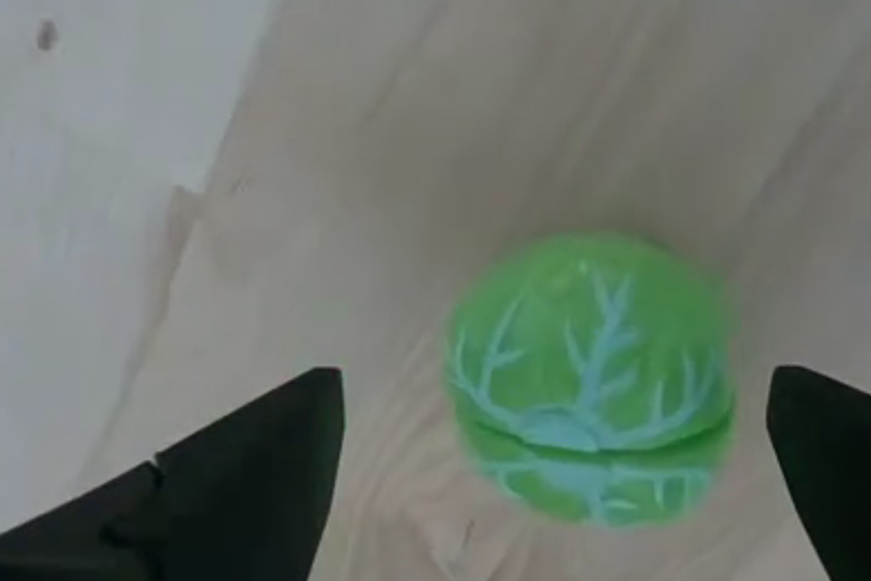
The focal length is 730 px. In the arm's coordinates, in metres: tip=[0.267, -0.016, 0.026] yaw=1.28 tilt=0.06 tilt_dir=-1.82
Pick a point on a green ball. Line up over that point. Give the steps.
Green ball: pixel (588, 372)
Where the gripper would land: (564, 406)
Gap right in the image ≈ 0.003 m
Gap up in the image ≈ 0.006 m
Image right, in the arm's axes = (cos(yaw), sin(yaw)) = (cos(1.28), sin(1.28)) = (0.287, 0.958)
Image up, in the arm's axes = (-sin(yaw), cos(yaw)) = (-0.958, 0.287)
Move = gap right × image right + gap up × image up = 0.003 × (0.287, 0.958) + 0.006 × (-0.958, 0.287) = (-0.005, 0.005) m
Target = tip + move = (0.267, -0.016) + (-0.005, 0.005) = (0.262, -0.011) m
Length of the move = √((-0.005)² + 0.005²) = 0.007 m
Lined up before the move (within 0.02 m)? 0.007 < 0.02, so yes
